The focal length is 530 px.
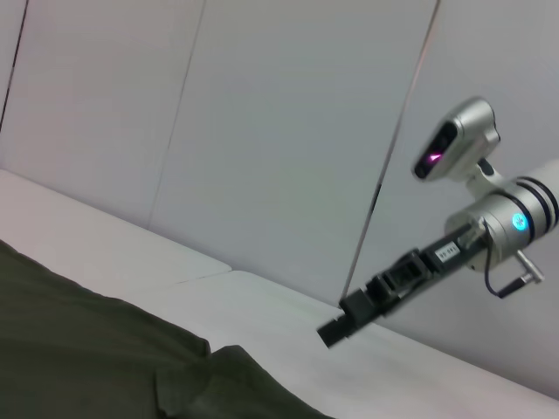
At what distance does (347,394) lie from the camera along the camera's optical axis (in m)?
0.54

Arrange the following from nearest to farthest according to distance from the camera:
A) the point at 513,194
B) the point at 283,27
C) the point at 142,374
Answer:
the point at 142,374
the point at 513,194
the point at 283,27

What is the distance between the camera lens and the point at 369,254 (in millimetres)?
825

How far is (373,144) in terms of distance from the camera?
815 mm

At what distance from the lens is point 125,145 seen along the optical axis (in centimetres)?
98.9

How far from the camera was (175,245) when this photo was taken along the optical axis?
3.014 feet

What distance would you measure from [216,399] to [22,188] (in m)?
0.72

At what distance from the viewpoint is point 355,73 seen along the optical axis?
824 mm

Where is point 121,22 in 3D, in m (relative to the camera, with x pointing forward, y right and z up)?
(0.981, -0.277, 0.350)

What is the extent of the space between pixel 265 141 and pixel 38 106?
487mm

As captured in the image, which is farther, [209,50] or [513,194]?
[209,50]

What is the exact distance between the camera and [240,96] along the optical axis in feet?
2.95

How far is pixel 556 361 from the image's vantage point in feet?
2.39

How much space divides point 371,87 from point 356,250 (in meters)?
0.25

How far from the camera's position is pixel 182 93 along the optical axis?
94.1 cm

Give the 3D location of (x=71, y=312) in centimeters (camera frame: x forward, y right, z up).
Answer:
(53.1, -20.0, -9.9)

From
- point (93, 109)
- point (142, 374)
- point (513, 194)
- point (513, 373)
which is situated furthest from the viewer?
point (93, 109)

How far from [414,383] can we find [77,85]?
31.57 inches

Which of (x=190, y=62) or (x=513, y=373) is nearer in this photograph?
(x=513, y=373)

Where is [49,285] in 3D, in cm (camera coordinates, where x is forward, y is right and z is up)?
(58.7, -24.5, -7.9)

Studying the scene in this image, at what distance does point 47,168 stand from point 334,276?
609mm

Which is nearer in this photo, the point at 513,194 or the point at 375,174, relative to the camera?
the point at 513,194

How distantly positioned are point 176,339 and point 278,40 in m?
0.55
